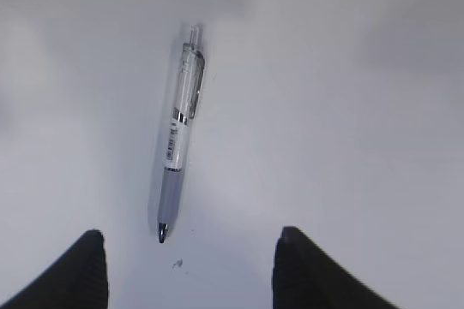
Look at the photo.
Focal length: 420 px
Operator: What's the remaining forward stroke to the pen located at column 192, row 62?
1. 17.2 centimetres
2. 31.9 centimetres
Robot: 1.
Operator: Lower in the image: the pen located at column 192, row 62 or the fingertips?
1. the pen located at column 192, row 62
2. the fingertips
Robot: 2.
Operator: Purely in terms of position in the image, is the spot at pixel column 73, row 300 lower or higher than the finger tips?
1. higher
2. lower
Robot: 2.
